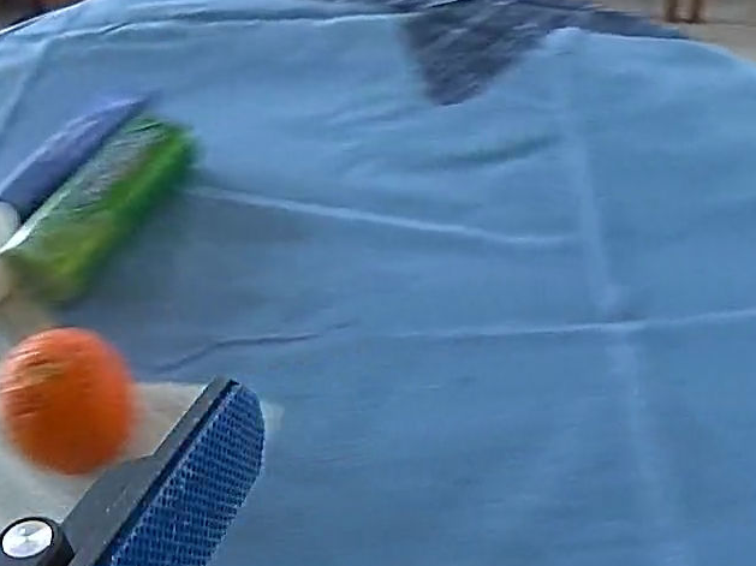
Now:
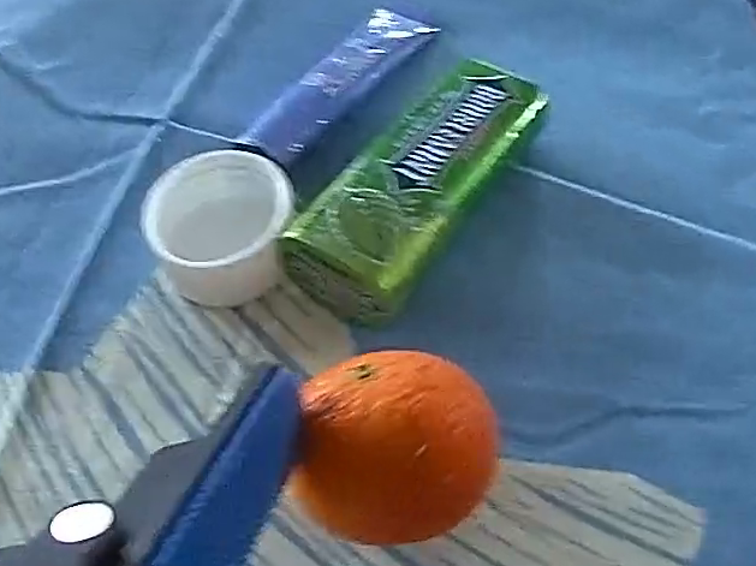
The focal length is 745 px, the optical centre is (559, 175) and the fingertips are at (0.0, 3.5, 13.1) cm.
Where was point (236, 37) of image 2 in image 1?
[5, 132]
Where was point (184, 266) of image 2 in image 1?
out of view
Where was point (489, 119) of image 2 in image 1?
[145, 152]
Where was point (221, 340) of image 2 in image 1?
out of view
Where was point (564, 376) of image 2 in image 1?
[184, 324]
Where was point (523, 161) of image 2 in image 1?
[180, 181]
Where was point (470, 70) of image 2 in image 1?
[144, 121]
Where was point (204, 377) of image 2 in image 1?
out of view
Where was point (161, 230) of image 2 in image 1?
out of view
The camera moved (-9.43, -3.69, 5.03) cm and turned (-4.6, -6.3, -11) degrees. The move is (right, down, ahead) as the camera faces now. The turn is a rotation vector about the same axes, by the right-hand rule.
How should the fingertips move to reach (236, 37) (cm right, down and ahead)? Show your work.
Same point in image 1: (5, 132)
Lens distortion: too large to triangulate
Estimated depth ≈ 22.4 cm
Right of the camera ≈ -10.6 cm
Down from the camera ≈ -4.5 cm
From the fingertips = (right, down, depth) - fingertips = (-10.6, -4.5, 22.4) - (0.0, 3.5, 13.1) = (-10.6, -8.0, 9.3) cm
If I closed now, would that point be between the fingertips? no
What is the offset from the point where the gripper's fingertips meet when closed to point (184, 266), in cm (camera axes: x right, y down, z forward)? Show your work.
Same point in image 1: out of view, so can't triangulate
Estimated depth ≈ 14.6 cm
Right of the camera ≈ -8.1 cm
Down from the camera ≈ 2.0 cm
From the fingertips = (right, down, depth) - fingertips = (-8.1, 2.0, 14.6) - (0.0, 3.5, 13.1) = (-8.1, -1.5, 1.5) cm
If I closed now, would that point be between the fingertips? no
